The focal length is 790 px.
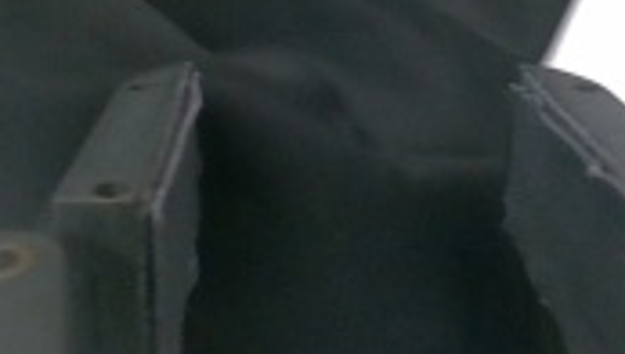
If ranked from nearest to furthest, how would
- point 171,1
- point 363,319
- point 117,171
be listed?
point 117,171 < point 363,319 < point 171,1

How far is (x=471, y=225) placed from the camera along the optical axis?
12.4 centimetres

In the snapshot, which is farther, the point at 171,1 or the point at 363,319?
the point at 171,1

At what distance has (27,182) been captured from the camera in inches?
4.90

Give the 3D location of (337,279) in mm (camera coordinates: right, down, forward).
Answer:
(4, 15, 117)

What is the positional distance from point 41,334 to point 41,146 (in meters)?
0.07

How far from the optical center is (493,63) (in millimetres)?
163

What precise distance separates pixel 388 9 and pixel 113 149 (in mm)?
101

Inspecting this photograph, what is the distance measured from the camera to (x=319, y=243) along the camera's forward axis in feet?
0.39

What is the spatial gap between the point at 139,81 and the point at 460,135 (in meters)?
0.07

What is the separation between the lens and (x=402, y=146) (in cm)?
14.0

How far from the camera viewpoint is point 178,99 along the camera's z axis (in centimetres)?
9.4

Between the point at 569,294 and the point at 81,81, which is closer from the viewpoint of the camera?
the point at 569,294

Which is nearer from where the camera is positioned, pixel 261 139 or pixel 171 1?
pixel 261 139

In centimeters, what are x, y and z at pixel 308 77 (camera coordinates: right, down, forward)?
(-0.1, -1.9, 14.9)

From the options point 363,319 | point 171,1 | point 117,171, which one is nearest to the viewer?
point 117,171

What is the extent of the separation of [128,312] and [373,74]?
0.325 feet

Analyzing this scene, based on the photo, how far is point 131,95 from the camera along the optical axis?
0.10m

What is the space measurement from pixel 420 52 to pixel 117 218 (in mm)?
105

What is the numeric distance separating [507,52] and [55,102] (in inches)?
3.63

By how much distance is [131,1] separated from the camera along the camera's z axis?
0.483 ft

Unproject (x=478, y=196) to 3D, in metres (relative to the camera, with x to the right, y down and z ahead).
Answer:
(0.026, 0.003, 0.126)

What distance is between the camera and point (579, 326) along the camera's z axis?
83 millimetres
